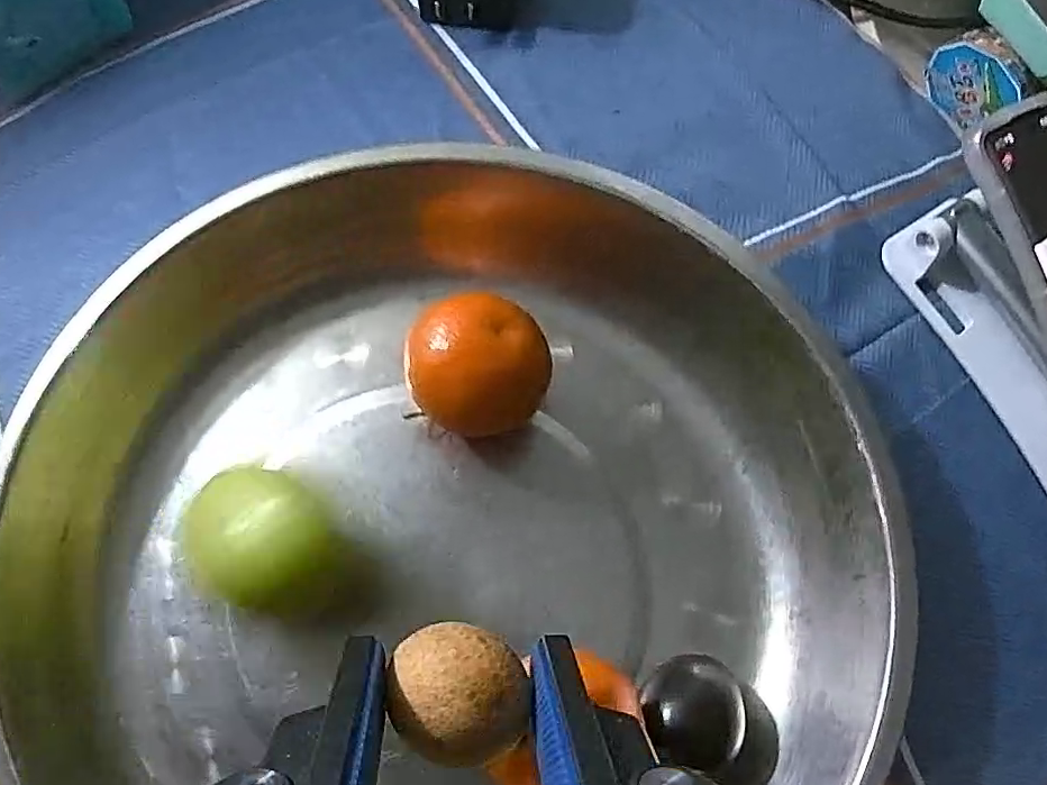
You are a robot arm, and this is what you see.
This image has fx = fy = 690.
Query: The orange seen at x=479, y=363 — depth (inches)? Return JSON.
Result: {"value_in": 6.2}
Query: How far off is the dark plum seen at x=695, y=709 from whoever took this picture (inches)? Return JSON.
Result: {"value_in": 5.6}
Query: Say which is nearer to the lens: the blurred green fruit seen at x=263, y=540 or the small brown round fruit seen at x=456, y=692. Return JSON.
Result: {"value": "small brown round fruit"}
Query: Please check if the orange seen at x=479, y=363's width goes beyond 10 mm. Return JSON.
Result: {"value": true}
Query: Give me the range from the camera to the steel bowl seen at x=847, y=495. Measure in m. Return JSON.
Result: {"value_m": 0.147}
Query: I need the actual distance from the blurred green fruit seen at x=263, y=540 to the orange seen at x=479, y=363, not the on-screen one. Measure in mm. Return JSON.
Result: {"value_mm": 63}
